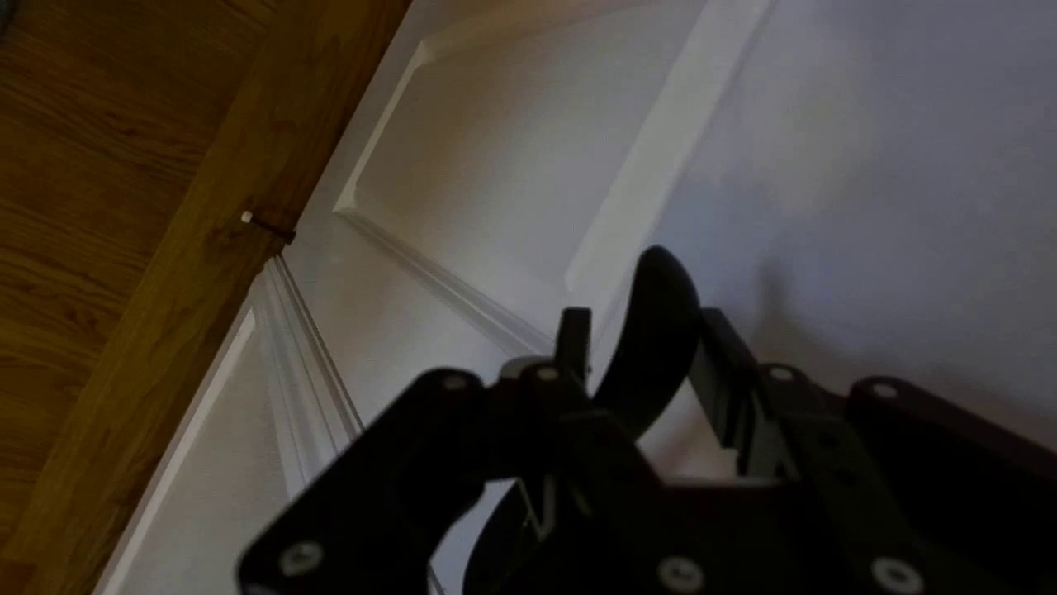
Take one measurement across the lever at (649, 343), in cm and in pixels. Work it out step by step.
Actual span: about 2.1 cm
Edge pixels: (620, 334), (693, 358)
Span in pixels = sqrt((693 - 620)^2 + (358 - 334)^2) = 77 px
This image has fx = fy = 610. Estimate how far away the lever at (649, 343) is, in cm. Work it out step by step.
Distance from the camera = focal length * actual span / span in pixels = 610 * 2.1 / 77 = 16.6 cm
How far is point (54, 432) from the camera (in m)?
0.916
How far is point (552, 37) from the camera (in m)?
0.453
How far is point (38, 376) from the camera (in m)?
0.888
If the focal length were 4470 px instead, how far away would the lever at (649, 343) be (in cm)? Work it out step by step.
Distance from the camera = focal length * actual span / span in pixels = 4470 * 2.1 / 77 = 121.9 cm
